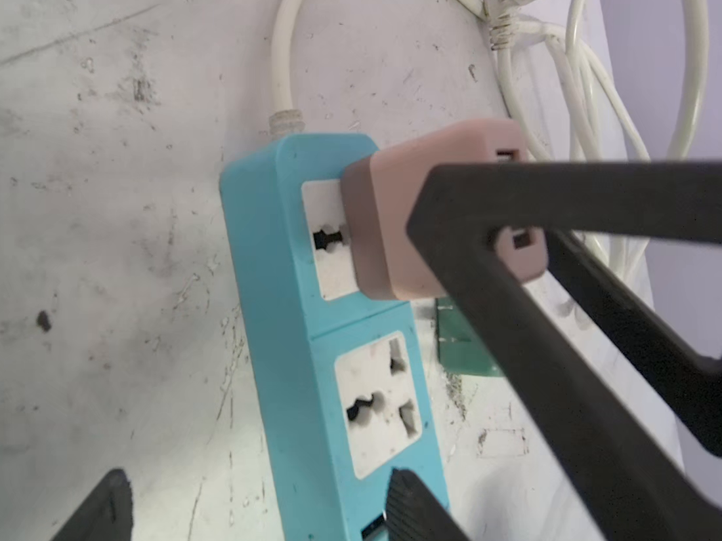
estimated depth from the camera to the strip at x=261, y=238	130mm
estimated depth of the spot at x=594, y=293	139mm
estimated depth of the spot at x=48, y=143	103mm
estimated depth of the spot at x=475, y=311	84mm
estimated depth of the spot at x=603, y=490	71mm
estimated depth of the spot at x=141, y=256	120mm
